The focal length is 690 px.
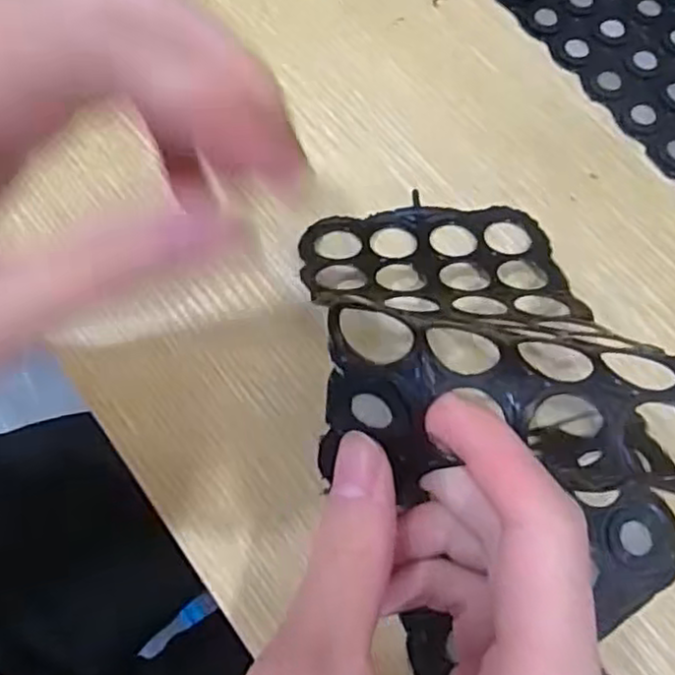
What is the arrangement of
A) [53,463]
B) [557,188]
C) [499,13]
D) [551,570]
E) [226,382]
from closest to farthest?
1. [551,570]
2. [226,382]
3. [557,188]
4. [499,13]
5. [53,463]

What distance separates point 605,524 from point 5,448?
1.102 ft

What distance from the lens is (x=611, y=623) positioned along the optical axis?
0.775ft

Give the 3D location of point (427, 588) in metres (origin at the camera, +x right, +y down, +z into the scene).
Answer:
(0.023, 0.062, 0.181)

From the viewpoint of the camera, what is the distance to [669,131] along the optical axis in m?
0.294

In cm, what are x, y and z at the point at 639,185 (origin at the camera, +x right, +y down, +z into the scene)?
(13.0, -6.6, 28.9)

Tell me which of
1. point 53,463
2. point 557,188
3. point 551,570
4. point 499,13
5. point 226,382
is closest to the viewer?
point 551,570

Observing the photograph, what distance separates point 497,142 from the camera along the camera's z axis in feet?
0.965

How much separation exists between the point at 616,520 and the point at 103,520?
0.302 meters

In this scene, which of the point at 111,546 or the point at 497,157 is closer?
the point at 497,157

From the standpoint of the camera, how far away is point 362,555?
0.161 m

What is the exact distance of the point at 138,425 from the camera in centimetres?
25.6

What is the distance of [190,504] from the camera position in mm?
249

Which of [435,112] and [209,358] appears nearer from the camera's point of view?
[209,358]

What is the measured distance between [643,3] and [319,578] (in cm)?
30.8

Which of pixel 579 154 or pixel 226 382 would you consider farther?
pixel 579 154

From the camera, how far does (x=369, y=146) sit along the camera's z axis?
0.956 ft

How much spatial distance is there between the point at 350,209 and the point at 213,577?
0.480 ft

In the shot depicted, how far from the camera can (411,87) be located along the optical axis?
303 millimetres

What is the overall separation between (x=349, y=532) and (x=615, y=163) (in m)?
0.211

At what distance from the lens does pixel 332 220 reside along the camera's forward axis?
28.1 cm

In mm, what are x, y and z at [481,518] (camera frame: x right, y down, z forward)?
(35, 43, 173)

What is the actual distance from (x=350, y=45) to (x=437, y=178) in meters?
0.081
